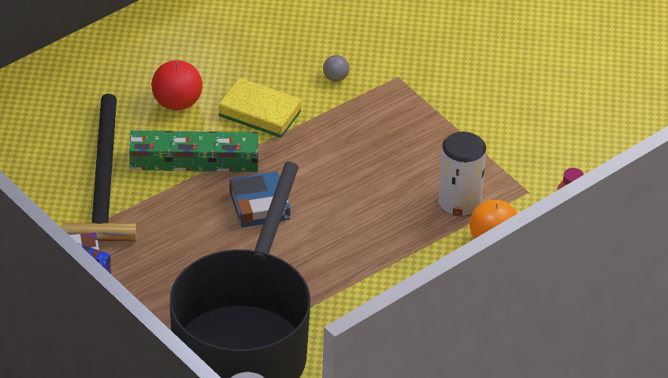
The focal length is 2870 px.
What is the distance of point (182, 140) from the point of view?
4.406 meters

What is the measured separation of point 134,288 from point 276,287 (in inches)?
8.76

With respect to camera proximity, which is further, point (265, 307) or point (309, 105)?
point (309, 105)

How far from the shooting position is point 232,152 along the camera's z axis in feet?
14.404

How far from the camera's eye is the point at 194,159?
4.399 meters

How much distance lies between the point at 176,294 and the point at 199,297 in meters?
0.076

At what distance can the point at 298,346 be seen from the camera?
4053mm

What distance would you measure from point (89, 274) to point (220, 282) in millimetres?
547

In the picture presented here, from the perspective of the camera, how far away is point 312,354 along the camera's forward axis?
4147 millimetres

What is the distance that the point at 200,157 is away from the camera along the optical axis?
173.08 inches

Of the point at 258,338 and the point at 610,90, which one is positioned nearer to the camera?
the point at 258,338

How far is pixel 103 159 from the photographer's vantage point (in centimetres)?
439.4

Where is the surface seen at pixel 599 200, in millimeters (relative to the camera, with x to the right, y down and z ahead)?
(334, 14, 3599)

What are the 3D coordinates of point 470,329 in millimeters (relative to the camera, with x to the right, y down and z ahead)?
(170, 175, 3567)

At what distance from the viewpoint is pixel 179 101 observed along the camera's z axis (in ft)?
14.686

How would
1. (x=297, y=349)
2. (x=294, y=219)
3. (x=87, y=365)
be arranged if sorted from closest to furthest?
(x=87, y=365) < (x=297, y=349) < (x=294, y=219)

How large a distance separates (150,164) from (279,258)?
37.4 cm
